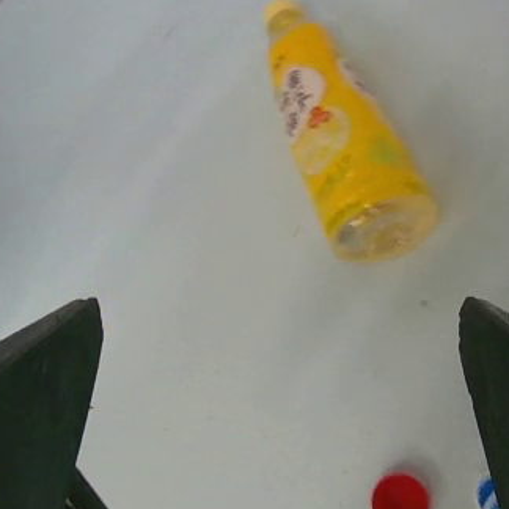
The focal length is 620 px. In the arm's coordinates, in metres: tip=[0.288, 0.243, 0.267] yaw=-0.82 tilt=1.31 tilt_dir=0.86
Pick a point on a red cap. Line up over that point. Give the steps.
Red cap: pixel (399, 500)
Going straight down, the gripper lands at: (447, 421)
Offset right in the picture: about -0.030 m
Offset up in the picture: about -0.042 m
Picture right, in the arm's axes = (cos(yaw), sin(yaw)) = (cos(-0.82), sin(-0.82)) = (0.682, -0.731)
Picture up, in the arm's axes = (-sin(yaw), cos(yaw)) = (0.731, 0.682)
Move = offset right * picture right + offset up * picture up = -0.030 * (0.682, -0.731) + (-0.042) * (0.731, 0.682) = (-0.051, -0.007) m
Target = tip + move = (0.288, 0.243) + (-0.051, -0.007) = (0.237, 0.236) m
Length of the move = sqrt((-0.051)^2 + (-0.007)^2) = 0.051 m
Lined up to begin with (within 0.02 m)? 0.051 >= 0.02, so no
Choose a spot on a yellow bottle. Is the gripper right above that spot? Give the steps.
Yellow bottle: pixel (376, 206)
Going straight down, the gripper lands at: (447, 421)
Offset right in the picture: about -0.016 m
Offset up in the picture: about 0.111 m
Picture right, in the arm's axes = (cos(yaw), sin(yaw)) = (cos(-0.82), sin(-0.82)) = (0.682, -0.731)
Picture up, in the arm's axes = (-sin(yaw), cos(yaw)) = (0.731, 0.682)
Move = offset right * picture right + offset up * picture up = -0.016 * (0.682, -0.731) + 0.111 * (0.731, 0.682) = (0.070, 0.087) m
Target = tip + move = (0.288, 0.243) + (0.070, 0.087) = (0.358, 0.330) m
Length of the move = sqrt(0.070^2 + 0.087^2) = 0.112 m
Lined up (within 0.02 m)? 0.112 >= 0.02, so no
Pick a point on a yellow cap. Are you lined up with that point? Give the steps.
Yellow cap: pixel (281, 5)
Going straight down, the gripper lands at: (447, 421)
Offset right in the picture: about -0.083 m
Offset up in the picture: about 0.303 m
Picture right, in the arm's axes = (cos(yaw), sin(yaw)) = (cos(-0.82), sin(-0.82)) = (0.682, -0.731)
Picture up, in the arm's axes = (-sin(yaw), cos(yaw)) = (0.731, 0.682)
Move = offset right * picture right + offset up * picture up = -0.083 * (0.682, -0.731) + 0.303 * (0.731, 0.682) = (0.165, 0.267) m
Target = tip + move = (0.288, 0.243) + (0.165, 0.267) = (0.453, 0.510) m
Length of the move = sqrt(0.165^2 + 0.267^2) = 0.314 m
Lined up (within 0.02 m)? 0.314 >= 0.02, so no
